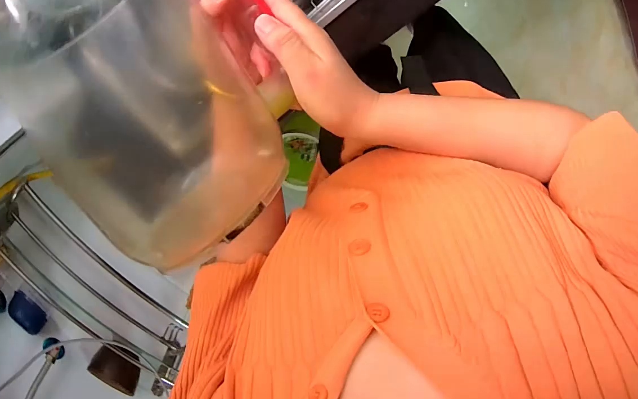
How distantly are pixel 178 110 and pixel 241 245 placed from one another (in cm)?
28.7

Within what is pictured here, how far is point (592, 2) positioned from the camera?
2.923 ft

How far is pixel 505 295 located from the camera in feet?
0.524

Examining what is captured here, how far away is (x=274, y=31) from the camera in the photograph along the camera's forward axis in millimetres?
228

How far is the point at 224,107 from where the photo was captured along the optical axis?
0.917 ft

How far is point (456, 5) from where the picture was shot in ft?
3.430

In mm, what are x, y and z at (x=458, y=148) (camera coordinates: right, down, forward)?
(114, -39, 264)

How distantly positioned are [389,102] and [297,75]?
0.248ft

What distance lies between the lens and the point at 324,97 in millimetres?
241

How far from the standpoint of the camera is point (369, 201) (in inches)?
10.63

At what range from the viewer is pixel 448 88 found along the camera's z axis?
378mm

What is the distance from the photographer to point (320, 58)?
232 mm

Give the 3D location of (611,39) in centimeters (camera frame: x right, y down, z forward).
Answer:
(126.0, -62.3, 96.4)

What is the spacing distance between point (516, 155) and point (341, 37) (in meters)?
0.340

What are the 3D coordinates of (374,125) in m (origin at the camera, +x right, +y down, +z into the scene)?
(0.043, -0.057, 0.261)
